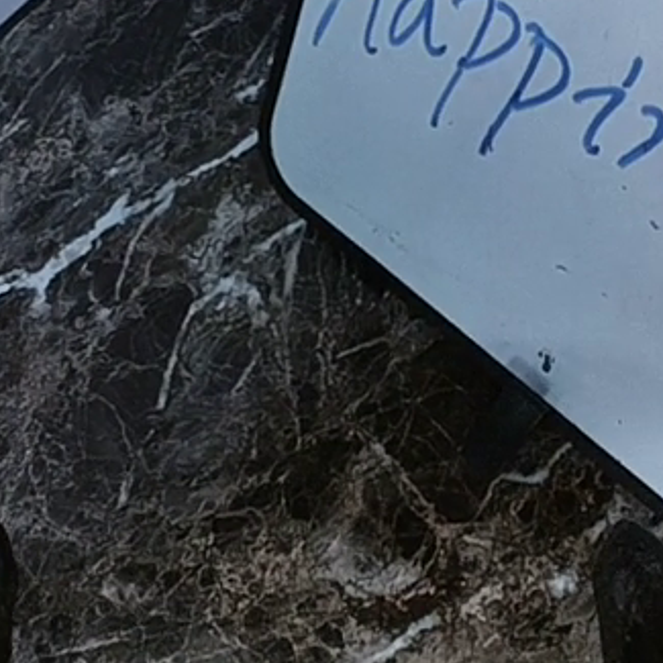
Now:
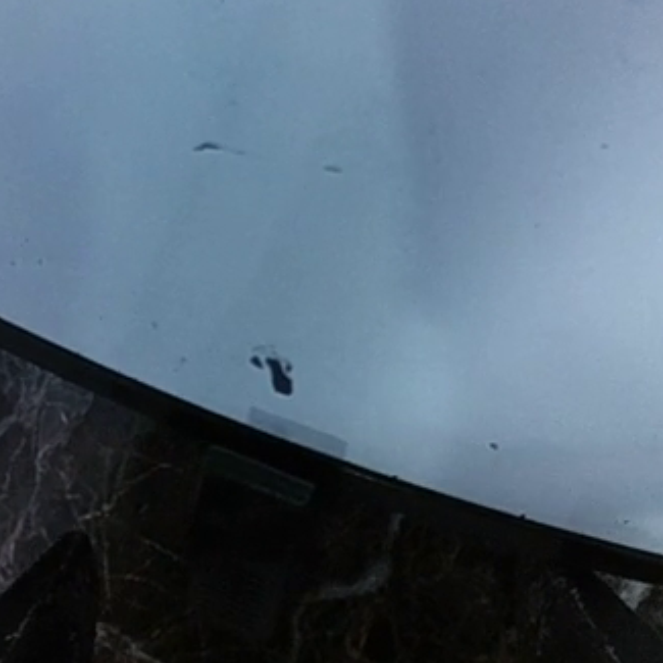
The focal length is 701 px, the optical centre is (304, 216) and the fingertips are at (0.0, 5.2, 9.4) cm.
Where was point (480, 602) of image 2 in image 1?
[581, 509]
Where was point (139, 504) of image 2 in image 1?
[438, 402]
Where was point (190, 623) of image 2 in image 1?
[439, 470]
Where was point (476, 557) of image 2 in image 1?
[588, 485]
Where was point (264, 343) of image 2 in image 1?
[548, 348]
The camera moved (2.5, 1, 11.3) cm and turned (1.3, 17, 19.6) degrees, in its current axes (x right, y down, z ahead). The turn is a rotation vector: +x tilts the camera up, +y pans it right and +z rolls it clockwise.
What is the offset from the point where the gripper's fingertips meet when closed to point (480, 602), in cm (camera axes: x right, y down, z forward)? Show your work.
In image 1: (581, 509)
Lens distortion: too large to triangulate
Depth by eye: about 9.6 cm
Right of the camera: about 2.8 cm
Down from the camera: about 6.1 cm
From the fingertips = (right, down, depth) - fingertips = (2.8, 6.1, 9.6) - (0.0, 5.2, 9.4) = (2.8, 0.9, 0.2) cm
Between the fingers? maybe
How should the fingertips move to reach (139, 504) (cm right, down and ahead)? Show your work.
In image 1: (438, 402)
Lens distortion: too large to triangulate
Depth by eye: about 10.8 cm
Right of the camera: about -2.8 cm
Down from the camera: about 4.8 cm
From the fingertips = (right, down, depth) - fingertips = (-2.8, 4.8, 10.8) - (0.0, 5.2, 9.4) = (-2.8, -0.4, 1.4) cm
Between the fingers? maybe
